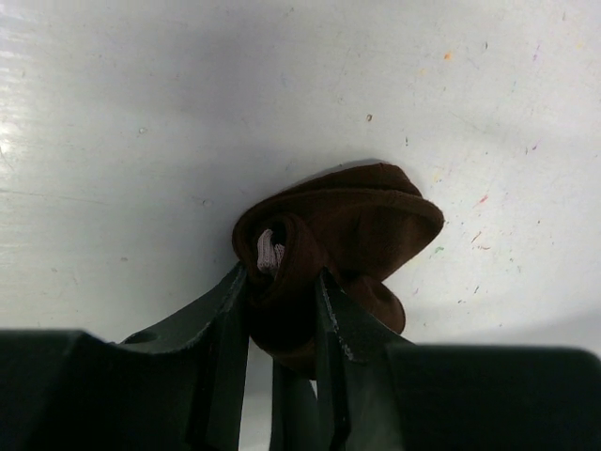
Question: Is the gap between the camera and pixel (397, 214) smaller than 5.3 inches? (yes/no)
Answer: no

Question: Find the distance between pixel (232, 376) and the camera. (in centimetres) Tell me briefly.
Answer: From where the picture was taken, pixel (232, 376) is about 9.5 centimetres away.

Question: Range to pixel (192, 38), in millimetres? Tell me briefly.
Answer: The camera sees pixel (192, 38) at a depth of 111 millimetres.

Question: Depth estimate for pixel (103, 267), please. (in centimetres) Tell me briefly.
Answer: From the viewpoint of this photo, pixel (103, 267) is 13.4 centimetres away.

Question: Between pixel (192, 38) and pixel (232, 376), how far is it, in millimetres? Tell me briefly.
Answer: From pixel (232, 376) to pixel (192, 38) it is 99 millimetres.

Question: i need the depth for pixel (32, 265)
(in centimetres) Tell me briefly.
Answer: Pixel (32, 265) lies at roughly 12.2 centimetres from the camera.

